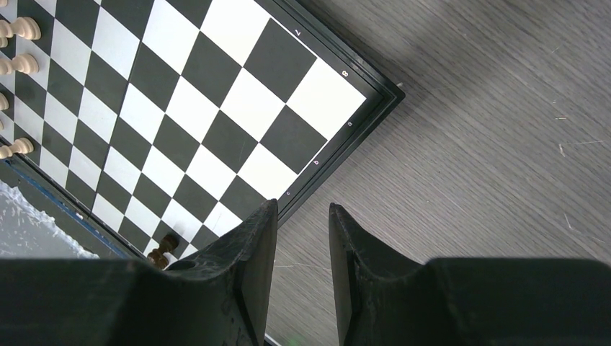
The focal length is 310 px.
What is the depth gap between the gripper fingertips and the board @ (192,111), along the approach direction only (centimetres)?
9.5 centimetres
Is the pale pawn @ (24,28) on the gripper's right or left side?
left
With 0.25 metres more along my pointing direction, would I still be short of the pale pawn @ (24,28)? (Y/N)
N
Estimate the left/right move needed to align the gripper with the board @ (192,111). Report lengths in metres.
left 0.081 metres
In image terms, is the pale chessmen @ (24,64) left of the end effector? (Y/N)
Y
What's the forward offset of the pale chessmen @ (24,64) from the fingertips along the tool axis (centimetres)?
15.0 centimetres
